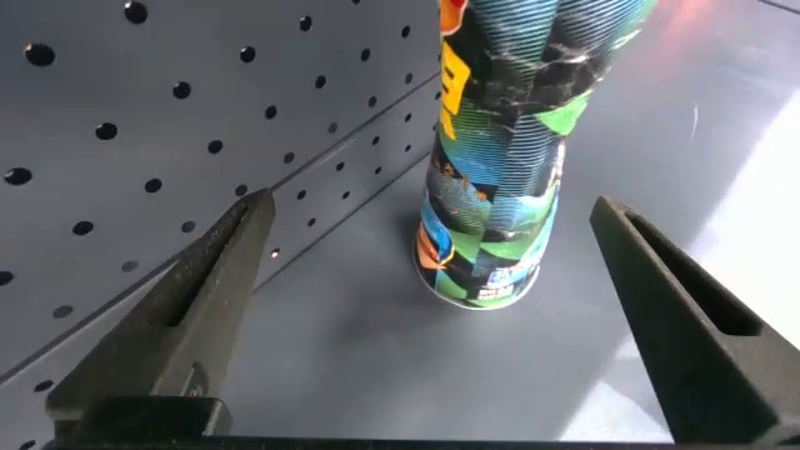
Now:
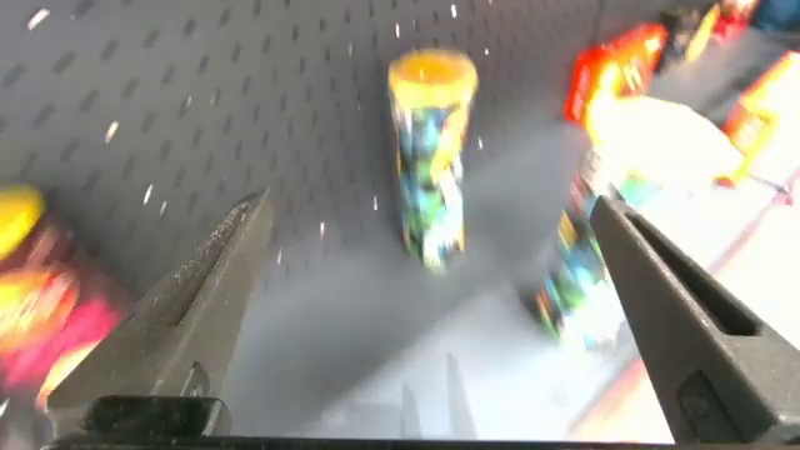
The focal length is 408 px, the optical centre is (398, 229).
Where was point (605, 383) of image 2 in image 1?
out of view
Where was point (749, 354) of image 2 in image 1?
on the gripper
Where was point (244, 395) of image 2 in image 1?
out of view
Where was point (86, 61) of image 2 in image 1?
out of view
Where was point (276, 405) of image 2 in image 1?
out of view
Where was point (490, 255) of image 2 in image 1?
[591, 266]
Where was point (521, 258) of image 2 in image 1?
hidden
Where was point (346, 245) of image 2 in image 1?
[291, 262]
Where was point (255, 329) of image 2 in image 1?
out of view
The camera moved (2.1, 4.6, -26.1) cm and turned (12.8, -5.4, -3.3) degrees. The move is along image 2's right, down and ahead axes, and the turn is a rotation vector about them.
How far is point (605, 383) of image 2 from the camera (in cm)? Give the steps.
In image 1: out of view, so can't triangulate
Depth ≈ 35.2 cm
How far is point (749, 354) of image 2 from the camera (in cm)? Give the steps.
In image 1: it moves with the camera, so can't triangulate
Depth ≈ 7.2 cm
